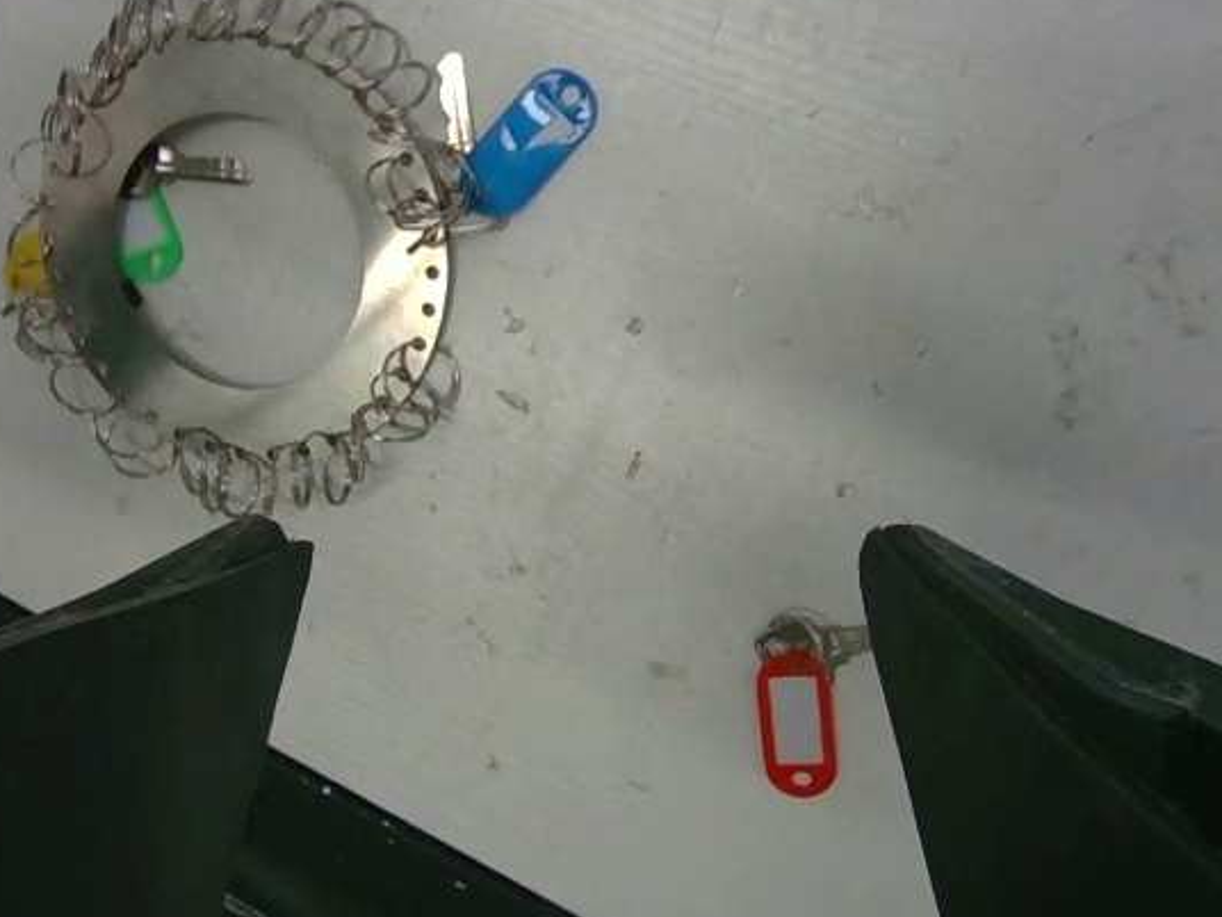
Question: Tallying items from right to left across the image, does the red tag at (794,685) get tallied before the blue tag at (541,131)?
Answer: Yes

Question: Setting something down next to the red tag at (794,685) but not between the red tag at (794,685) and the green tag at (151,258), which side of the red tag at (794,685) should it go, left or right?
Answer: Right

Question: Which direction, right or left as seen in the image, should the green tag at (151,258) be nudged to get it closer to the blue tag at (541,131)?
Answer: Right

